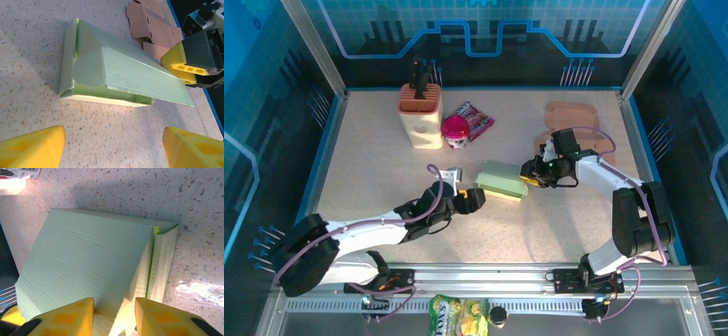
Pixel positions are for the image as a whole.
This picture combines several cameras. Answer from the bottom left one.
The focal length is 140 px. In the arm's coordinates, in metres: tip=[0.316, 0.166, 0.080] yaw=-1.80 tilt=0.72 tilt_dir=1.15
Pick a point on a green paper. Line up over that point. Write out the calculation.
Green paper: at (84, 255)
Going straight down, the gripper lands at: (114, 304)
Error right in the picture ≈ -0.041 m
Error up in the picture ≈ 0.024 m
Picture right, in the arm's axes = (cos(yaw), sin(yaw)) = (cos(-1.80), sin(-1.80)) = (-0.227, -0.974)
Picture up, in the arm's axes = (-sin(yaw), cos(yaw)) = (0.974, -0.227)
Move = error right * picture right + error up * picture up = -0.041 * (-0.227, -0.974) + 0.024 * (0.974, -0.227) = (0.033, 0.034) m
Target = tip + move = (0.316, 0.166) + (0.033, 0.034) = (0.349, 0.200) m
Length of the move = sqrt(0.033^2 + 0.034^2) = 0.047 m
Lined up before moving (within 0.02 m)? 0.047 >= 0.02, so no
